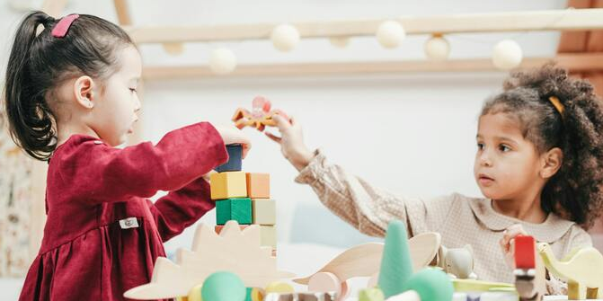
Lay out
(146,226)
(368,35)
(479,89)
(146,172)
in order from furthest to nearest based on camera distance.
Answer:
(479,89) → (368,35) → (146,226) → (146,172)

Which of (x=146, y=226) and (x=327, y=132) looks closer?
(x=146, y=226)

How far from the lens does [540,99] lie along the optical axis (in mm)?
1502

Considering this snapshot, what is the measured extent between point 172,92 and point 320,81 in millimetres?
403

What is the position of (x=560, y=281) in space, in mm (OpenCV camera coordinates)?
(406, 206, 1252)

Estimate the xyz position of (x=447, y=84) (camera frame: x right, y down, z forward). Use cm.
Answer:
(38, -17, 205)

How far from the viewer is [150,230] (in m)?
1.02

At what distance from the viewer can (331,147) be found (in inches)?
83.0

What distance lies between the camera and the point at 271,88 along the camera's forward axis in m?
2.12

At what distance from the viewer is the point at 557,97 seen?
4.95 feet

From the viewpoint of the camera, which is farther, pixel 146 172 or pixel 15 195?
pixel 15 195

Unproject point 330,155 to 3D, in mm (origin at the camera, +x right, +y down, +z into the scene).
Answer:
(76, 14, 2111)

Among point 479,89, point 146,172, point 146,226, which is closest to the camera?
point 146,172

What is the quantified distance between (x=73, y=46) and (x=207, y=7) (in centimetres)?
121

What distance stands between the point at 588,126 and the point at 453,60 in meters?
0.58

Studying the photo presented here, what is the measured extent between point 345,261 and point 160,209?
0.34 metres

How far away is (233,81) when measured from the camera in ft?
7.01

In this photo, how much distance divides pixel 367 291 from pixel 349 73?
1395 mm

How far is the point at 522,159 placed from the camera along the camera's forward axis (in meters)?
1.45

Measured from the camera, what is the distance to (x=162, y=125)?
84.8 inches

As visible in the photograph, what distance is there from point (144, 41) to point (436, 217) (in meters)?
0.73

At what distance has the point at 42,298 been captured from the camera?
0.96 meters
